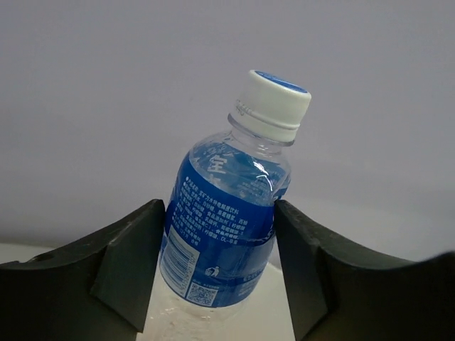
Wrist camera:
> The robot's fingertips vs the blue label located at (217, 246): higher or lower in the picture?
higher
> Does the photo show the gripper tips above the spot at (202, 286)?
yes
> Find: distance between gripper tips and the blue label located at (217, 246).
1.0 inches
